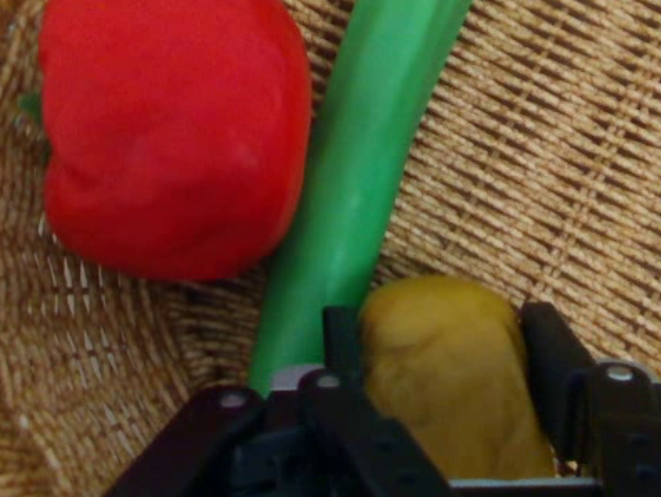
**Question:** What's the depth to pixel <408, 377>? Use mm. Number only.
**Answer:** 188

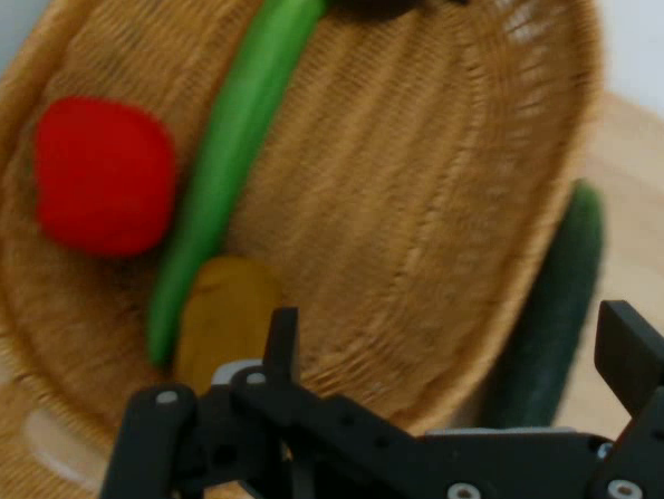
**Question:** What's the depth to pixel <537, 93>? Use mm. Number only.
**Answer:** 378

